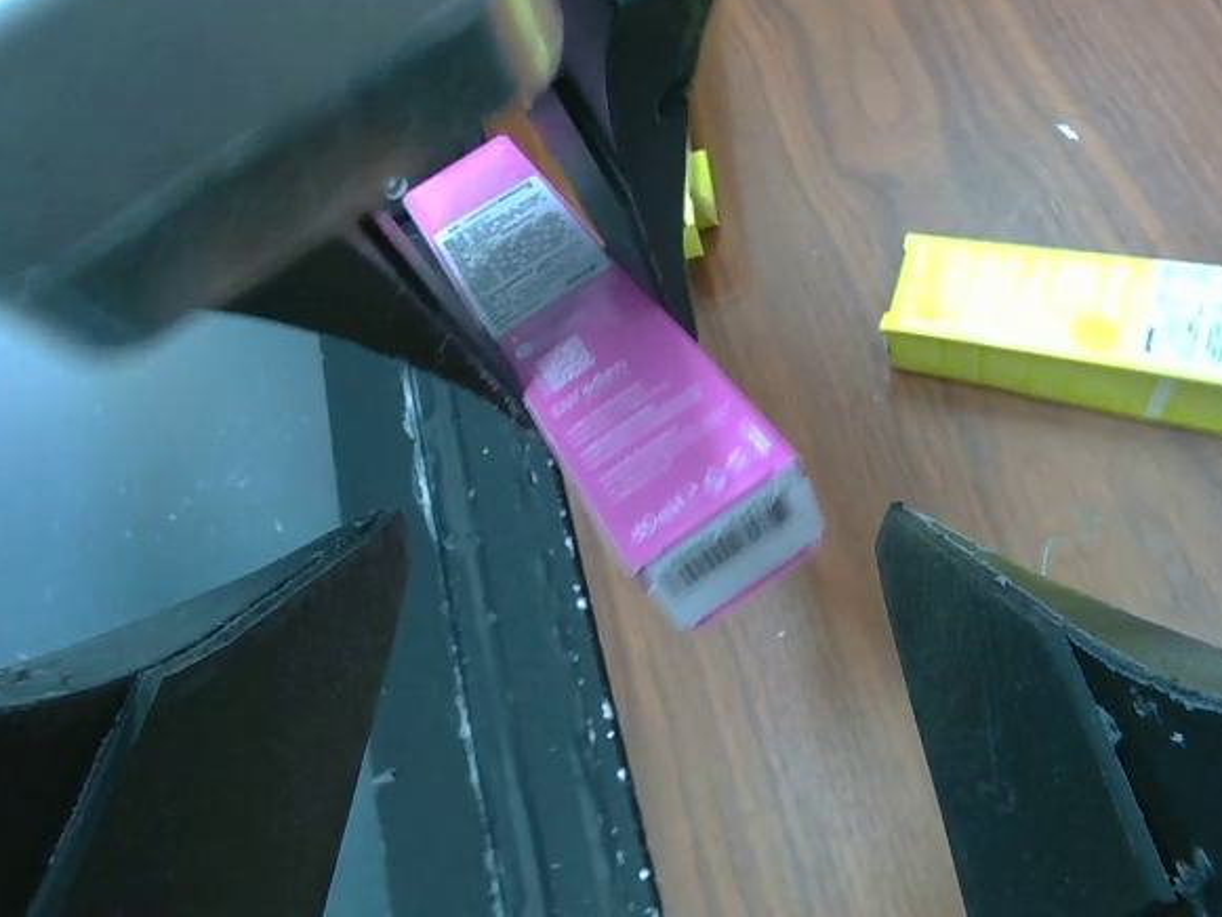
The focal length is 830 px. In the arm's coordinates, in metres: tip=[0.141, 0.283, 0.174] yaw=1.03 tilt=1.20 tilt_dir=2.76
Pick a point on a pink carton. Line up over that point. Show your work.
Pink carton: pixel (699, 495)
Where the gripper would land: (647, 527)
Gap right in the image ≈ 0.009 m
Gap up in the image ≈ 0.006 m
Image right, in the arm's axes = (cos(yaw), sin(yaw)) = (cos(1.03), sin(1.03)) = (0.515, 0.857)
Image up, in the arm's axes = (-sin(yaw), cos(yaw)) = (-0.857, 0.515)
Move = gap right × image right + gap up × image up = 0.009 × (0.515, 0.857) + 0.006 × (-0.857, 0.515) = (-0.001, 0.011) m
Goal = tip + move = (0.141, 0.283) + (-0.001, 0.011) = (0.140, 0.294) m
Distance to move = √((-0.001)² + 0.011²) = 0.011 m
Already lined up (within 0.02 m)? 0.011 < 0.02, so yes
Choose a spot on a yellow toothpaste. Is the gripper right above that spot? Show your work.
Yellow toothpaste: pixel (1180, 343)
Where the gripper would land: (647, 527)
Gap right in the image ≈ 0.116 m
Gap up in the image ≈ 0.064 m
Image right, in the arm's axes = (cos(yaw), sin(yaw)) = (cos(1.03), sin(1.03)) = (0.515, 0.857)
Image up, in the arm's axes = (-sin(yaw), cos(yaw)) = (-0.857, 0.515)
Move = gap right × image right + gap up × image up = 0.116 × (0.515, 0.857) + 0.064 × (-0.857, 0.515) = (0.005, 0.132) m
Goal = tip + move = (0.141, 0.283) + (0.005, 0.132) = (0.146, 0.415) m
Distance to move = √(0.005² + 0.132²) = 0.132 m
Lined up (within 0.02 m)? 0.132 ≥ 0.02, so no
